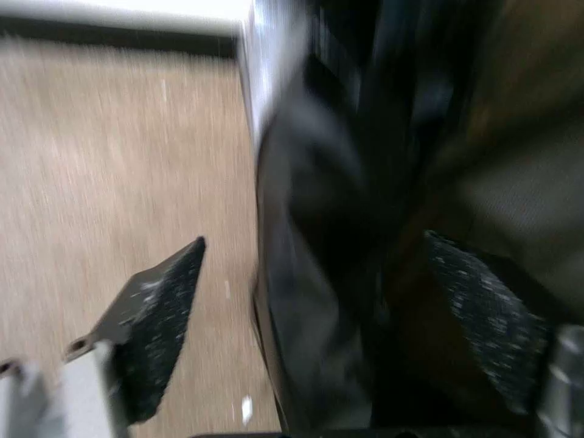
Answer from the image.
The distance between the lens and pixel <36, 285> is 35.2 centimetres.
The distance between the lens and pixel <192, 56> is 48.2 centimetres.
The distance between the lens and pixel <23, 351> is 32.9 centimetres.
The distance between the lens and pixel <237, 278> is 38.3 centimetres.
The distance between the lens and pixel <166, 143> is 43.0 centimetres.
